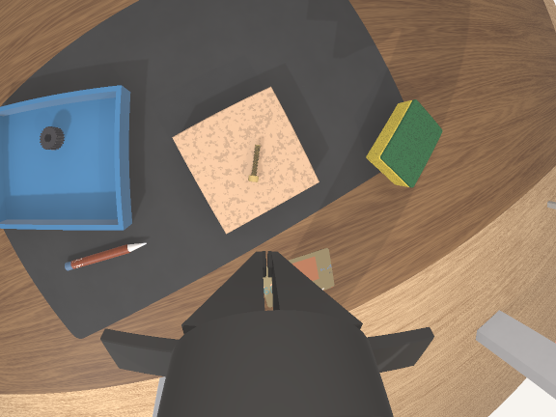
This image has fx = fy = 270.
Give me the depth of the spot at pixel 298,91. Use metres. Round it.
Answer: Approx. 0.27 metres
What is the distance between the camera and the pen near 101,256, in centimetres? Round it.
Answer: Approx. 25 centimetres
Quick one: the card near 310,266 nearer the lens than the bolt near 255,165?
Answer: No
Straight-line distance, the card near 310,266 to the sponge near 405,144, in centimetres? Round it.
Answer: Approx. 18 centimetres
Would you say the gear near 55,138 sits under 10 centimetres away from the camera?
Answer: No
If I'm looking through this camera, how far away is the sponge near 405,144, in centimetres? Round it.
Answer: Approx. 27 centimetres
